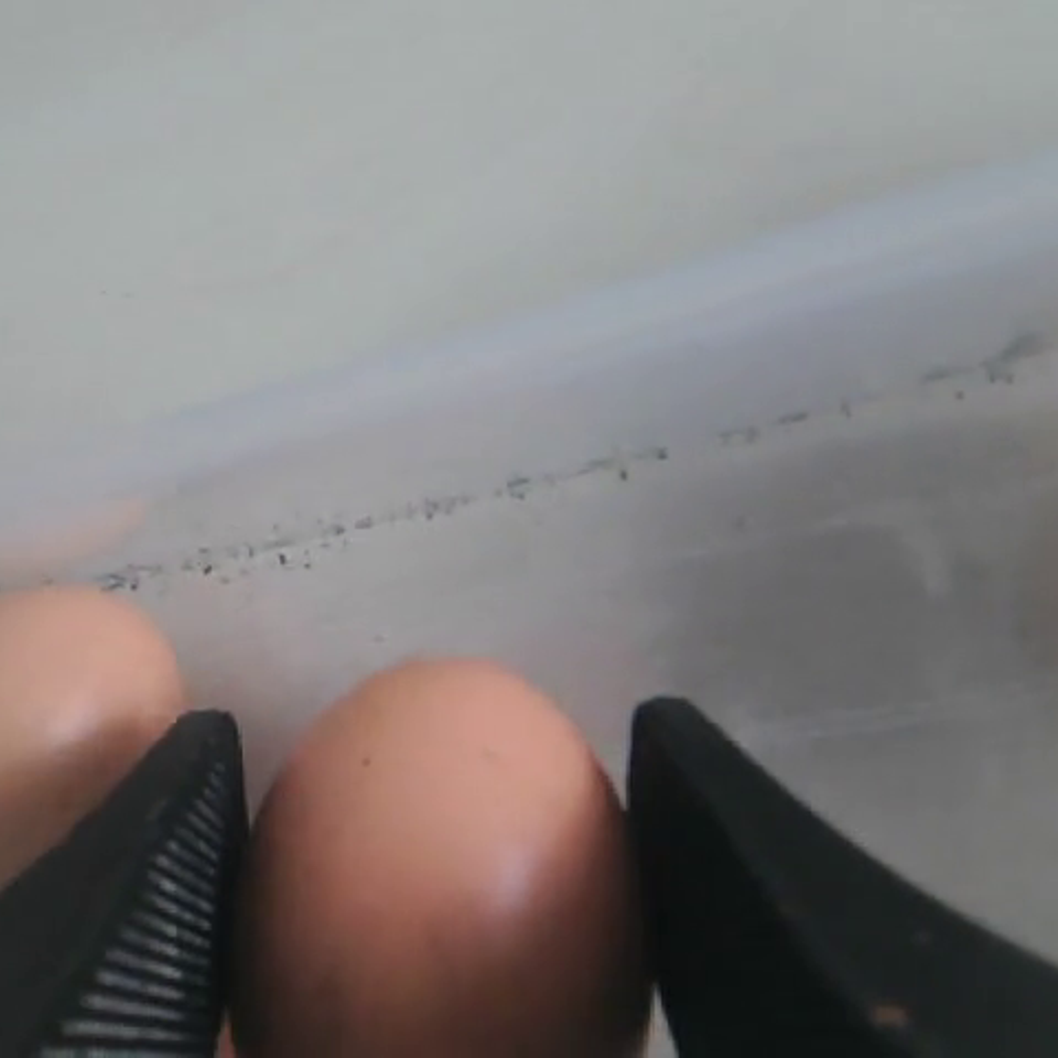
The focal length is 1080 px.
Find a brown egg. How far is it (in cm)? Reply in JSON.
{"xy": [439, 902], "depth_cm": 9.1}
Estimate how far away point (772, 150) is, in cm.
14.5
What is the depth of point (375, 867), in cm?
9.4
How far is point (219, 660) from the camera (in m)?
0.17
